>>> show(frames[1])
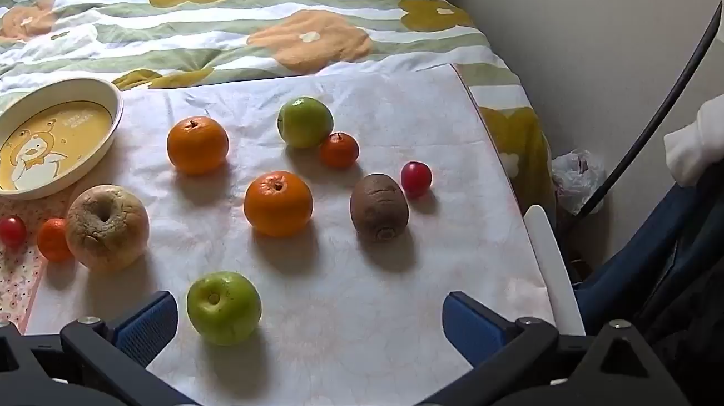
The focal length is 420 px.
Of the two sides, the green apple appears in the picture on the left.
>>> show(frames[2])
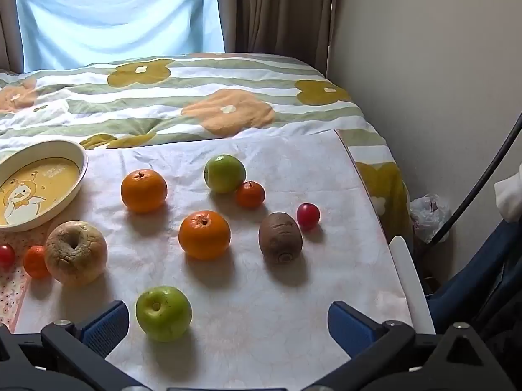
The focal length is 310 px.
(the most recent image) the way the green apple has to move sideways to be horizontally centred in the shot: right.
